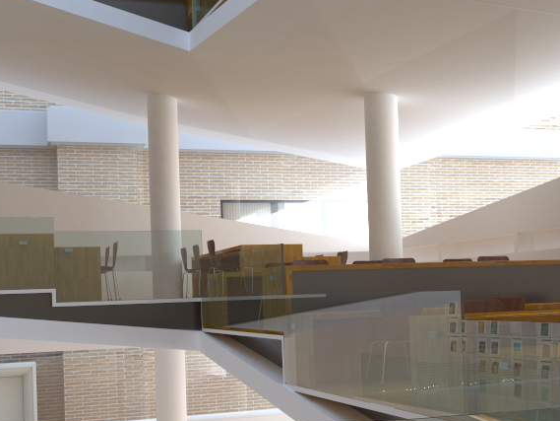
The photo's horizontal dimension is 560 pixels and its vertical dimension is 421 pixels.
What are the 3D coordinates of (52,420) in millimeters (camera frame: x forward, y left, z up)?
(13855, 3598, -3323)

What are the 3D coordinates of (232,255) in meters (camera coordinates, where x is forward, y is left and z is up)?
(8.88, 0.48, -0.46)

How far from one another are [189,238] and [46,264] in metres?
1.57

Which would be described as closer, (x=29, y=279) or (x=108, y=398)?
(x=29, y=279)

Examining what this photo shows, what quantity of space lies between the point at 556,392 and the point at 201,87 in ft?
27.9

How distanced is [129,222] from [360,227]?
13.5ft

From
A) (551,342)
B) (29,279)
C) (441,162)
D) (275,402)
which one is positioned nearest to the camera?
(551,342)

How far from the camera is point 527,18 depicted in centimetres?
792

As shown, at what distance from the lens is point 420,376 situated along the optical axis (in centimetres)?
535

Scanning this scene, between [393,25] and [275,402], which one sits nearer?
[275,402]

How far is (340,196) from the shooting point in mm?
15594

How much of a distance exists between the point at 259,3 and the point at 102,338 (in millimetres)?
4011

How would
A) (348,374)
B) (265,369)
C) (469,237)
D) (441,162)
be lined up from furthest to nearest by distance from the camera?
(441,162)
(469,237)
(265,369)
(348,374)

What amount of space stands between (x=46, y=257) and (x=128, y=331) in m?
1.18

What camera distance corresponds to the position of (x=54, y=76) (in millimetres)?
13005

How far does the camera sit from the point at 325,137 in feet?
46.6

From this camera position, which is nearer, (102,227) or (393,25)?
(393,25)

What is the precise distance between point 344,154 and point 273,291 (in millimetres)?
7844

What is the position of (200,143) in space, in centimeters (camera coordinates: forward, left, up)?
(1498, 134, 112)

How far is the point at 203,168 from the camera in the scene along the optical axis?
1495 cm

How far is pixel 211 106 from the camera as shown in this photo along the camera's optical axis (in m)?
13.0

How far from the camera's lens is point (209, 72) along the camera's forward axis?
11.1m

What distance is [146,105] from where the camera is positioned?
13686 mm
